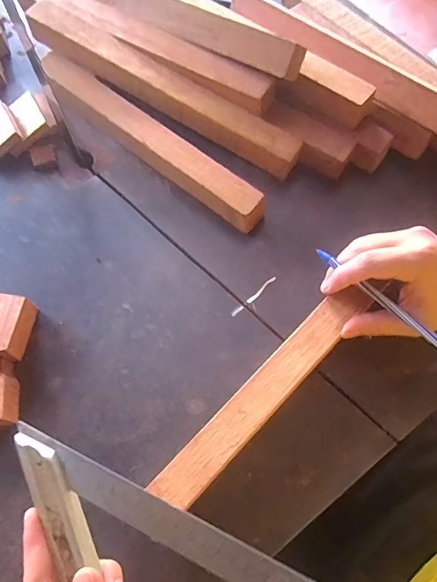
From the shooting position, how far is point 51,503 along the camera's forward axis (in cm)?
29.5

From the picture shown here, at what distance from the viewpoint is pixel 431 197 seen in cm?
46.6

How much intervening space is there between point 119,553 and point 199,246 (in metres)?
0.280

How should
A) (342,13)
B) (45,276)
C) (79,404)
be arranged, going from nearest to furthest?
(79,404), (45,276), (342,13)

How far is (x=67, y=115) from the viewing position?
52.4 centimetres

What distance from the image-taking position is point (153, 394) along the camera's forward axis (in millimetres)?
388

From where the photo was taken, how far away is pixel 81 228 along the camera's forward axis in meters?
0.460

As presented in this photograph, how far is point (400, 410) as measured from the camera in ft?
1.231

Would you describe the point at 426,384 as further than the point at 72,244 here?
No

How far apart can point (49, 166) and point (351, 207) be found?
0.331 m

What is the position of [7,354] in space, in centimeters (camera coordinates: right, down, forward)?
(-18.2, 5.5, 38.4)

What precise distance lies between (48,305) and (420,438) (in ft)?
1.338

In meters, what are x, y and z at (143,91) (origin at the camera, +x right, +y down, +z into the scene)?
(-0.081, -0.215, 0.492)

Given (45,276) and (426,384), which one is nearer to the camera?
(426,384)

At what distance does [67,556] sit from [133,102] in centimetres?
44.7

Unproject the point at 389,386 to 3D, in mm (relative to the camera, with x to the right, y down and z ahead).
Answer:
(152, 85, 384)

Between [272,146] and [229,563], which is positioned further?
[272,146]

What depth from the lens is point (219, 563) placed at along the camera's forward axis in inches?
10.30

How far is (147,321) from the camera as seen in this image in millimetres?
414

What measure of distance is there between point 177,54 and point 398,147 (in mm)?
255

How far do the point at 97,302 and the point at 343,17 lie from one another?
44.9 cm

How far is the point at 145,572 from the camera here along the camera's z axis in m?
0.334

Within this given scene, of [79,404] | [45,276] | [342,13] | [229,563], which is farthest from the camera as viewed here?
[342,13]
